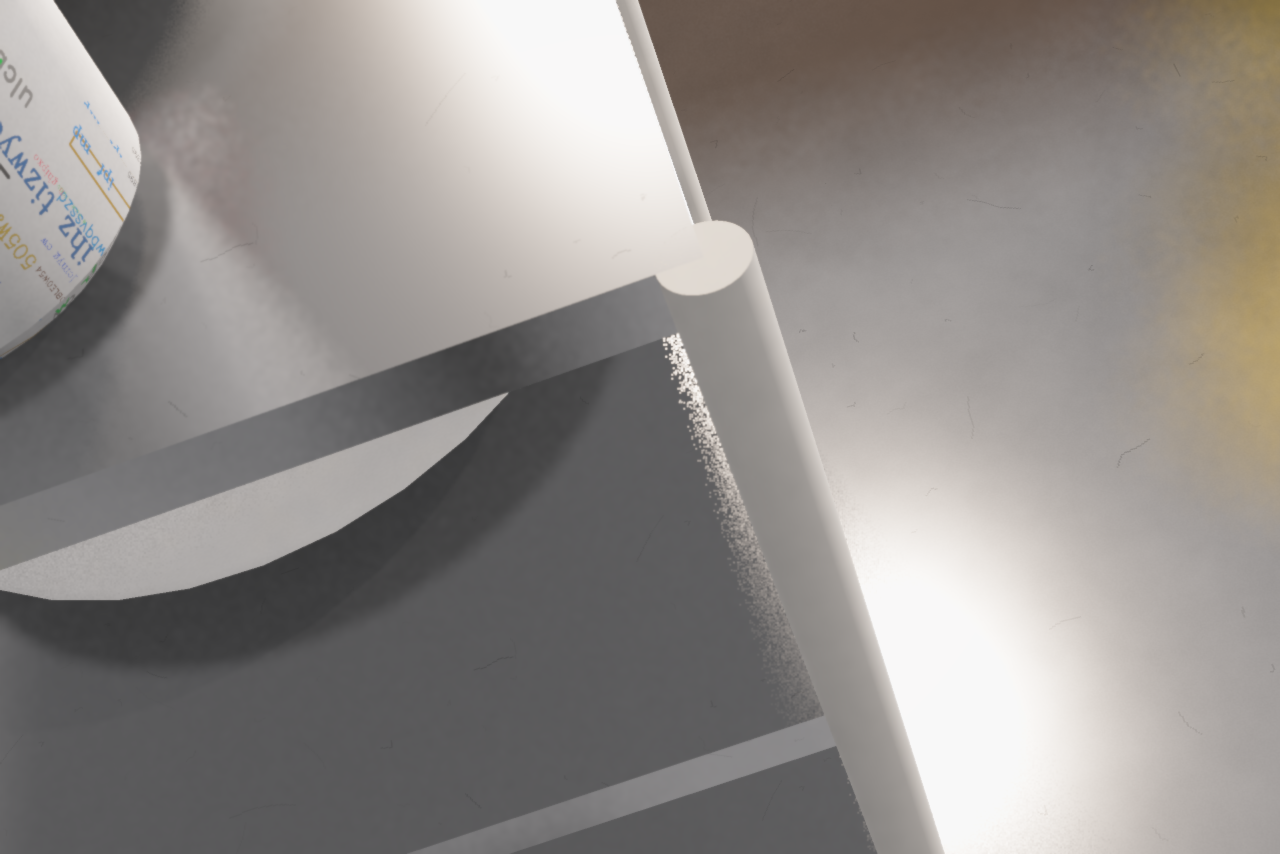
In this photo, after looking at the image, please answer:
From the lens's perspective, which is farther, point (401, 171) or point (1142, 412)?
point (1142, 412)

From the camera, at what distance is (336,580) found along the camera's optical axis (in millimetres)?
417

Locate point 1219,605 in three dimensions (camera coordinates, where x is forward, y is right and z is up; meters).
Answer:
(0.666, 0.227, -0.070)

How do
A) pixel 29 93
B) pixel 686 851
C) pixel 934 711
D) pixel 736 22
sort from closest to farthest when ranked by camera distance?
1. pixel 29 93
2. pixel 686 851
3. pixel 934 711
4. pixel 736 22

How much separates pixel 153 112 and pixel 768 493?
0.450ft

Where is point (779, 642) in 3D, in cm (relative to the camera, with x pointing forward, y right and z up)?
(37.2, 3.0, -4.7)

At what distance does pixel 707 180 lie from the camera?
90.1cm

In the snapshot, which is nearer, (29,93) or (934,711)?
(29,93)

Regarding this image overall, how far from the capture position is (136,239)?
297 millimetres

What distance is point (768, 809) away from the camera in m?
0.498

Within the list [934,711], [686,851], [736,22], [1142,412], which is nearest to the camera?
[686,851]

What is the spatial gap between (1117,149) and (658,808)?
18.49 inches

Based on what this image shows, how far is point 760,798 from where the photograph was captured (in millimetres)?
501

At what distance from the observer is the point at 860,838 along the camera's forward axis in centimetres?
48.5

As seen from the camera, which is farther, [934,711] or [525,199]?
[934,711]

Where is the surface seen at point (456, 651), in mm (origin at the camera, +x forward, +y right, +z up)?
(394, -42, -52)

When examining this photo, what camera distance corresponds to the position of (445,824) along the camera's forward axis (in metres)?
0.366

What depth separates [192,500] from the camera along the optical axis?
27.2cm

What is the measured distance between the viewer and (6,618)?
17.31 inches

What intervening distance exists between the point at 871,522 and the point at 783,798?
0.829 feet

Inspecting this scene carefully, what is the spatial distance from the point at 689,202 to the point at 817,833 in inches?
12.29

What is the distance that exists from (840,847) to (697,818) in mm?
44

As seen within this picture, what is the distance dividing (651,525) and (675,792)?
6.5 cm
